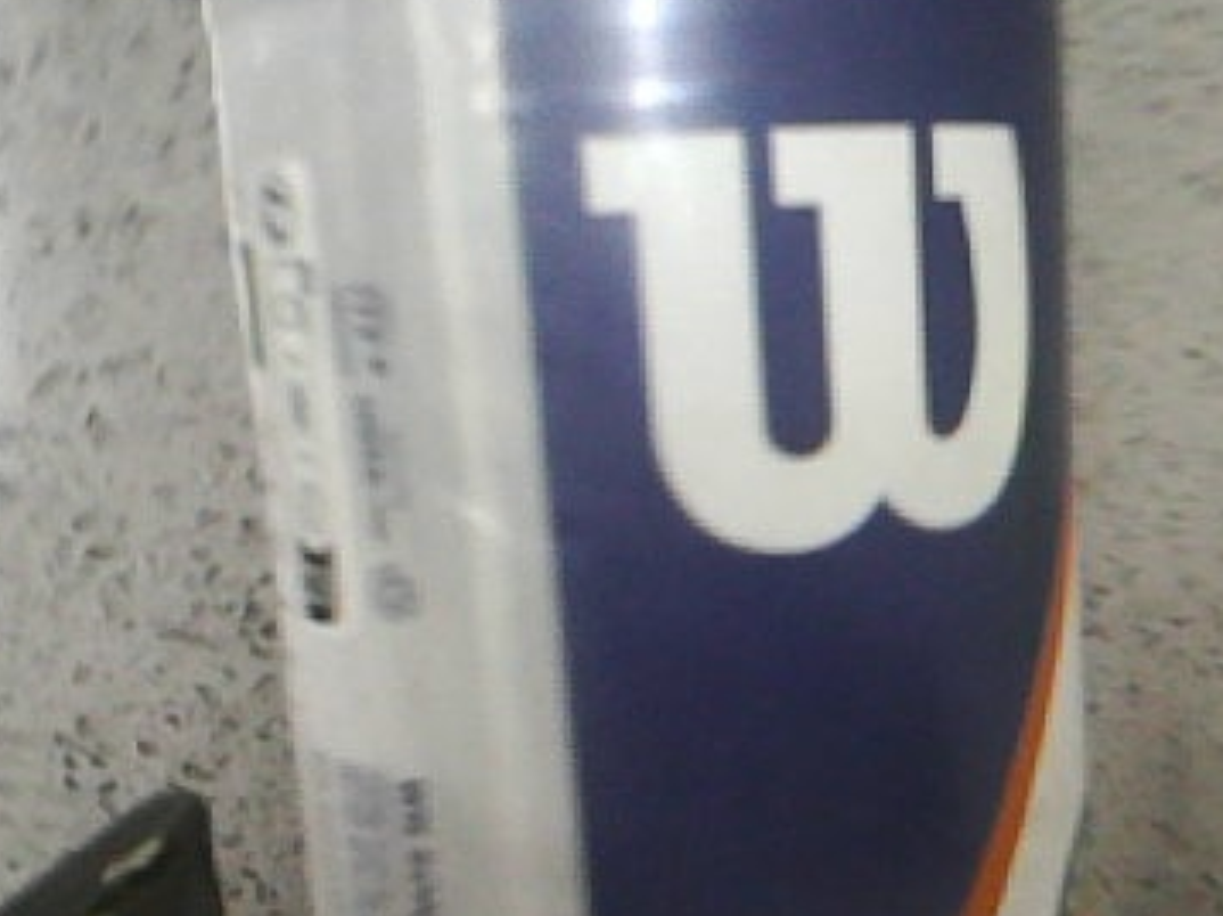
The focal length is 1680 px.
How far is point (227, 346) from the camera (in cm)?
17.9
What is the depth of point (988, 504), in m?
0.099
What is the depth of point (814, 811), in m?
0.097
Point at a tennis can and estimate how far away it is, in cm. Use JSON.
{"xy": [640, 70], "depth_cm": 8.7}
